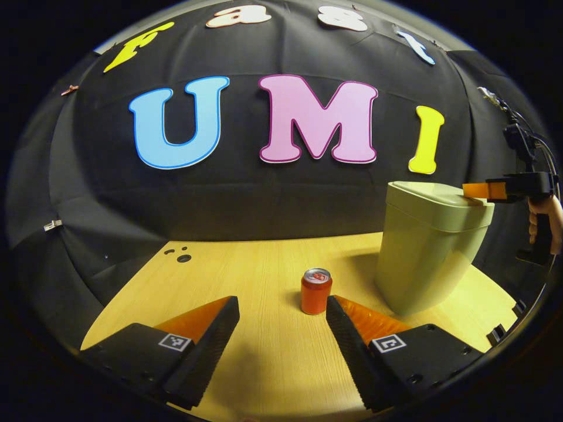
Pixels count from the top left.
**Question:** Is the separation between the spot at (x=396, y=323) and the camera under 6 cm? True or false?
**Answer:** False

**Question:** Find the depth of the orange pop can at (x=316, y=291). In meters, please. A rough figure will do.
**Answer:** 0.32 m

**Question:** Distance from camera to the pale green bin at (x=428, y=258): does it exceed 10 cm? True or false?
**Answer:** True

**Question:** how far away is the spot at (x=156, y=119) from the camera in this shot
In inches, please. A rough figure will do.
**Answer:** 16 in

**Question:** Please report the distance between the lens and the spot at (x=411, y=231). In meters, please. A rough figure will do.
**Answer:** 0.27 m

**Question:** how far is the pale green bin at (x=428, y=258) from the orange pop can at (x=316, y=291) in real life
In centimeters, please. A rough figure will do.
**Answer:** 21 cm

